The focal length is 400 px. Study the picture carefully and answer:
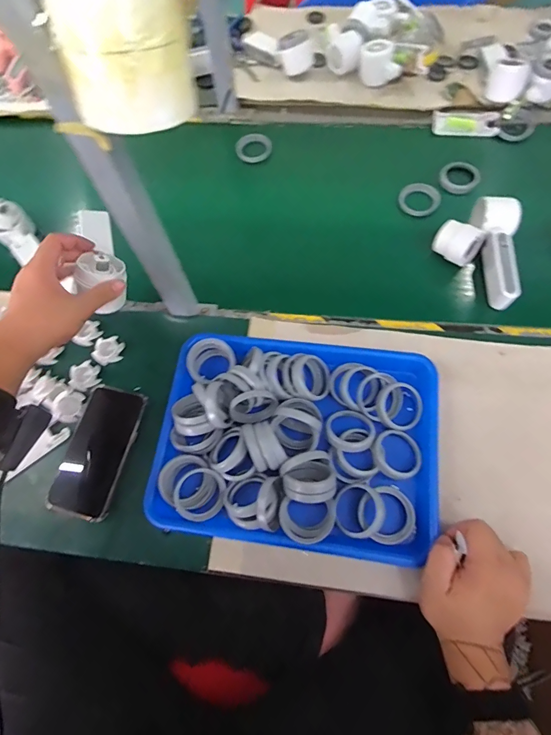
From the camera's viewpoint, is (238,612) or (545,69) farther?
(545,69)

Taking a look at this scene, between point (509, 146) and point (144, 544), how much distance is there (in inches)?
34.44

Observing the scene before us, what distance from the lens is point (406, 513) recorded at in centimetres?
45.9

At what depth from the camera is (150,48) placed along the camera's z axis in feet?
0.80

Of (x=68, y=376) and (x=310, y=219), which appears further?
(x=310, y=219)

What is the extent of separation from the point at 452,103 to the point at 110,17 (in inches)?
28.83

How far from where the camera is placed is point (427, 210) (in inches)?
26.40

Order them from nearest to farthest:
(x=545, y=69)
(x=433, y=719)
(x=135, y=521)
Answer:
(x=433, y=719), (x=135, y=521), (x=545, y=69)

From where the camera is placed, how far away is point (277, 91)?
794 millimetres

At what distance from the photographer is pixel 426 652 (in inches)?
16.96

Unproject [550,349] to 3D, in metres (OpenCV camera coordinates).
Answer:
(0.376, -0.024, 0.548)

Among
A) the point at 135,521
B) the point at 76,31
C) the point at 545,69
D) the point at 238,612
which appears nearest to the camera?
the point at 76,31

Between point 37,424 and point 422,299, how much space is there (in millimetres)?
600

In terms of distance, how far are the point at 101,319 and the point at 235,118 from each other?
483 millimetres

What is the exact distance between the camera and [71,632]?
53.7 centimetres

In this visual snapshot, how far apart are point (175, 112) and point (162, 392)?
37.8cm

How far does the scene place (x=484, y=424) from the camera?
21.31 inches

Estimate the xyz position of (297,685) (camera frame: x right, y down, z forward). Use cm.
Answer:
(2.9, 41.7, 52.5)

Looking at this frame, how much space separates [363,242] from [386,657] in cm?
62.3

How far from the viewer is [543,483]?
0.52m

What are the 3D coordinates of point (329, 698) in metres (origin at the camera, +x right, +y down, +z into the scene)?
(0.066, 0.407, 0.493)

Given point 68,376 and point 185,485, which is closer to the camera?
point 185,485

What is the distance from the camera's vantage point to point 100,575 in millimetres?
551
